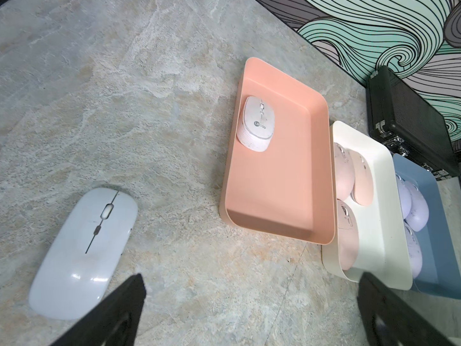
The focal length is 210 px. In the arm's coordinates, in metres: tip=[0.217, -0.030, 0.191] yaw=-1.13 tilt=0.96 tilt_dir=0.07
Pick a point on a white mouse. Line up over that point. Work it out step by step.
White mouse: at (81, 259)
Going straight down, the gripper lands at: (177, 264)
Gap right in the image ≈ -0.089 m
Gap up in the image ≈ 0.006 m
Image right, in the arm's axes = (cos(yaw), sin(yaw)) = (cos(-1.13), sin(-1.13)) = (0.427, -0.904)
Image up, in the arm's axes = (-sin(yaw), cos(yaw)) = (0.904, 0.427)
Move = gap right × image right + gap up × image up = -0.089 × (0.427, -0.904) + 0.006 × (0.904, 0.427) = (-0.033, 0.083) m
Goal = tip + move = (0.217, -0.030) + (-0.033, 0.083) = (0.184, 0.053) m
Distance to move = √((-0.033)² + 0.083²) = 0.089 m
Lined up before moving (within 0.02 m)? 0.089 ≥ 0.02, so no
